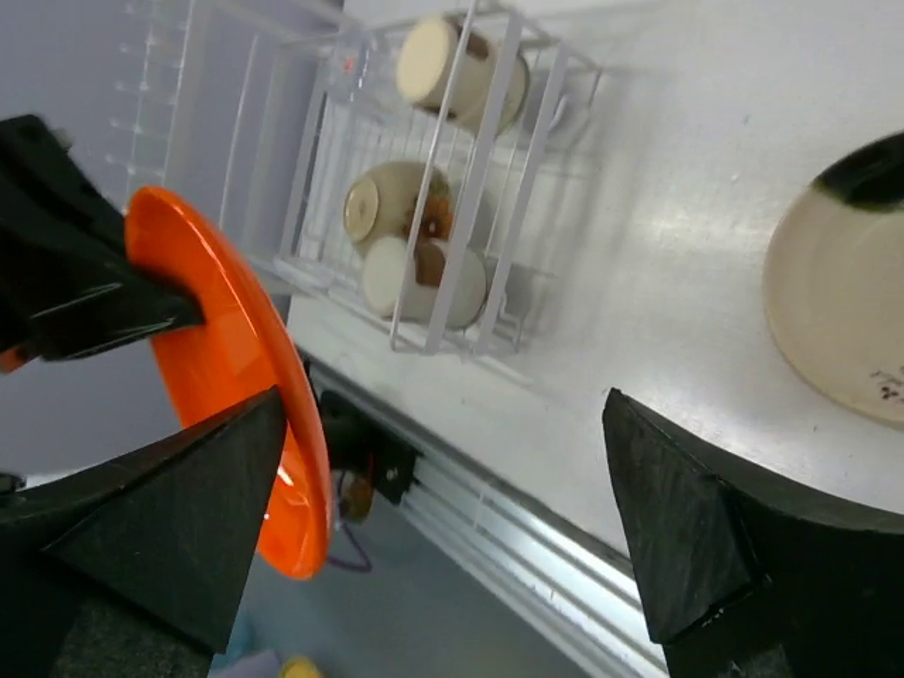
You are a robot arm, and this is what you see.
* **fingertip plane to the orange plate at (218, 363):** 61 mm
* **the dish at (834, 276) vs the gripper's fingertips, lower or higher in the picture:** higher
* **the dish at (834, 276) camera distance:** 324 mm
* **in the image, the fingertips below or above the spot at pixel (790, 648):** above
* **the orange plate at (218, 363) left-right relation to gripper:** left
